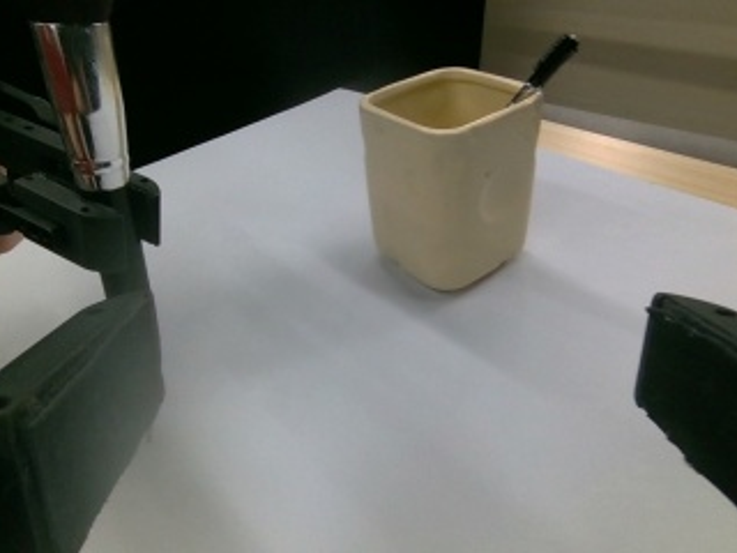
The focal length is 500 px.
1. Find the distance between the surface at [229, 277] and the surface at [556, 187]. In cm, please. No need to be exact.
The estimated distance from the surface at [556, 187] to the surface at [229, 277] is 26 cm.
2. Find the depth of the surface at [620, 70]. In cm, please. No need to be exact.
Along the camera's viewing axis, the surface at [620, 70] is 136 cm out.
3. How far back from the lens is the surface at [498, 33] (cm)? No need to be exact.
The distance from the camera to the surface at [498, 33] is 155 cm.
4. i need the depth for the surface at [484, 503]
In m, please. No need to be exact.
The surface at [484, 503] sits 0.21 m from the camera.
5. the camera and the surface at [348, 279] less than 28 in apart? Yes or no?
yes
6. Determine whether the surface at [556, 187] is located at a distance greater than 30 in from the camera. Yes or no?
no
